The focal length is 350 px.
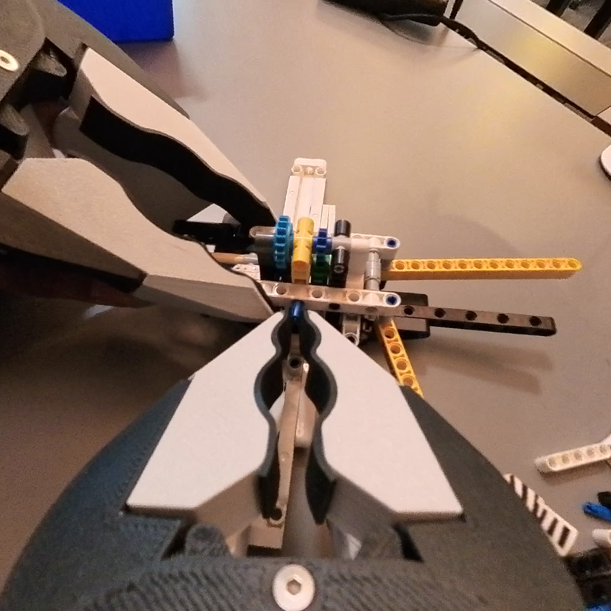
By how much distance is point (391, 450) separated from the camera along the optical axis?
72 millimetres

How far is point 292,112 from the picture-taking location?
296 mm

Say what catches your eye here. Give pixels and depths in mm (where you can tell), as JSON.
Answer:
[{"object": "model", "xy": [329, 264], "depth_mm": 155}, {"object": "small blue pin", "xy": [297, 309]}]

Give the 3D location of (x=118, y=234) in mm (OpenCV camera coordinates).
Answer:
(-59, -21, 111)

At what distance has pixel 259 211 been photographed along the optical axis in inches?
6.58

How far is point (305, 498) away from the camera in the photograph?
0.14 meters

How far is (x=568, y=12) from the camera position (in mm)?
2603

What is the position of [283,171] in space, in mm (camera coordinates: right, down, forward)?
(-17, -91, 257)

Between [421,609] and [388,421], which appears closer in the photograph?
[421,609]

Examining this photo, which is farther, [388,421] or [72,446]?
[72,446]

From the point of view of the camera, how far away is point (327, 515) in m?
0.07

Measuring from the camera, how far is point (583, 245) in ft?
0.88

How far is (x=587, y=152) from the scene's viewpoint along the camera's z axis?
0.34m

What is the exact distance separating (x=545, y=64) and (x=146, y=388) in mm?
509

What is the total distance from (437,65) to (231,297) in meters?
0.36

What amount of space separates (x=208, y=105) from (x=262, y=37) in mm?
116

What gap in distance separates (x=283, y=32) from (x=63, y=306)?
0.33m
